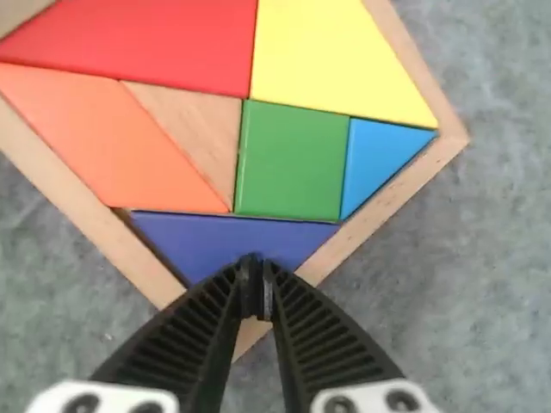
**Quick one: depth of the green square located at column 293, row 158 (mm)? Digits only.**
123

**What's the range from the camera to the grey carpet located at column 482, row 283 (mm)? Digits only.**
158

**Which is nearer in depth, the blue triangle located at column 379, row 158 or the orange parallelogram located at column 103, row 138?**
orange parallelogram

**Depth of the yellow triangle located at column 331, row 61 from the viewer (mm)? Digits only.**
126

